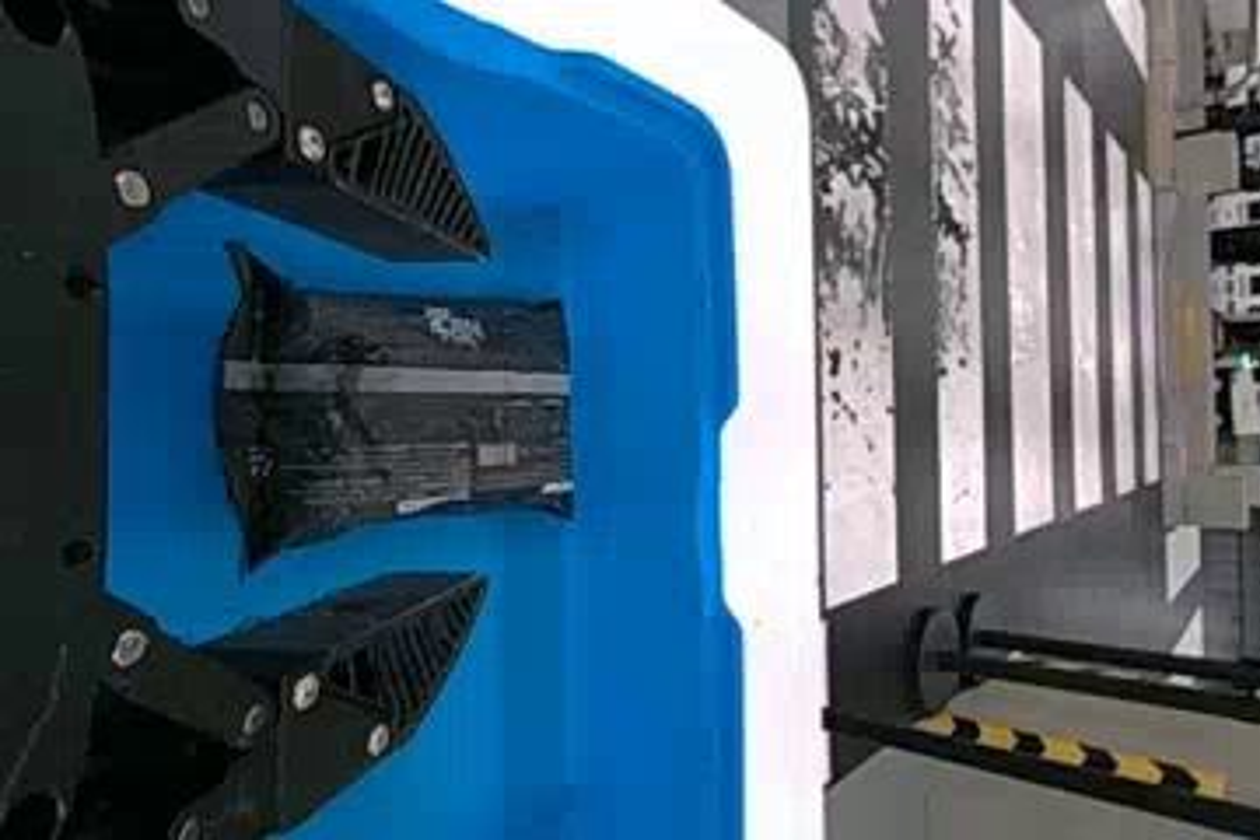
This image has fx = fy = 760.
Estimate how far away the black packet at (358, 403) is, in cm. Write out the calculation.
Physical span ~ 11.3 cm
Opposite edges: (214, 408), (568, 398)
Span in pixels = sqrt((568 - 214)**2 + (408 - 398)**2) = 354 px
Depth = focal length * physical span / span in pixels = 760 * 11.3 / 354 = 24.3 cm
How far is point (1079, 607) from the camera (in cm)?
386.0
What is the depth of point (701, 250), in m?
0.300
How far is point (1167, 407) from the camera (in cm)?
604.6
